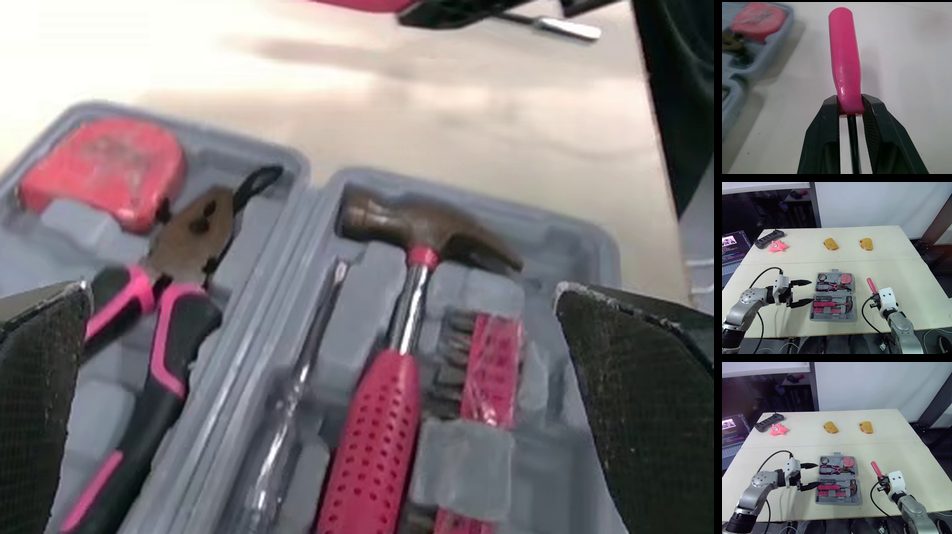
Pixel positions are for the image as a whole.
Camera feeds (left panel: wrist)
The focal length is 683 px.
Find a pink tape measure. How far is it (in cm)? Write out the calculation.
Pixel: (101, 169)
Edges: (42, 156), (179, 185)
Span in pixels = √((179 - 42)² + (185 - 156)²) = 140 px
Actual span ≈ 6.0 cm
Distance from the camera = focal length × actual span / span in pixels = 683 × 6.0 / 140 = 29.3 cm
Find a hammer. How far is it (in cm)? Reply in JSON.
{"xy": [391, 412], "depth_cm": 21.4}
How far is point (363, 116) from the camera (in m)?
0.359
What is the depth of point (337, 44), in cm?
41.2
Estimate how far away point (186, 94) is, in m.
0.369
